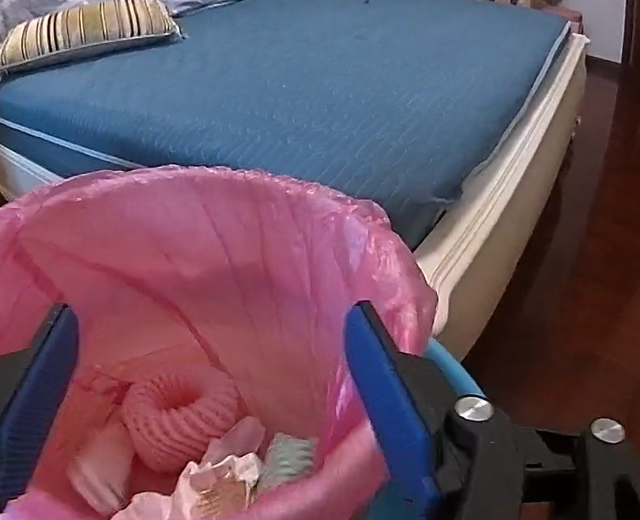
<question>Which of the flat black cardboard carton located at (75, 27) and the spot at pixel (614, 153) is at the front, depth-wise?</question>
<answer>Can't see any flat black cardboard carton.</answer>
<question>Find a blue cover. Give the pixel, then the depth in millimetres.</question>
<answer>(327, 81), 881 millimetres</answer>
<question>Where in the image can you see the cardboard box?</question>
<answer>Can't see any cardboard box.</answer>
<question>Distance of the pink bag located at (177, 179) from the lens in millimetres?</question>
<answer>Roughly 278 millimetres.</answer>
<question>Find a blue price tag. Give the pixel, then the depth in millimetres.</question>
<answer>Not in the image.</answer>
